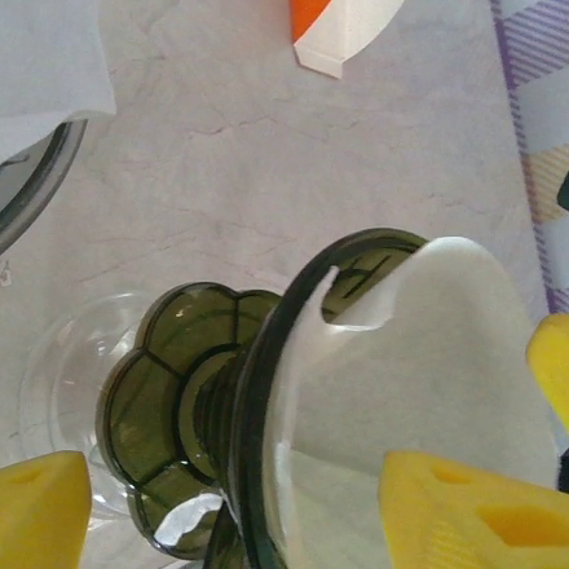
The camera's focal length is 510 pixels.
### Looking at the image, how far left or right of the fingertips is the dark green dripper @ (x=163, y=407), in metres? Tell me briefly.
Should be 0.02 m left.

### tcp to the dark green dripper @ (x=163, y=407) along the approach axis, how far
Report lengths in metres. Tell me briefly.
It's 0.06 m.

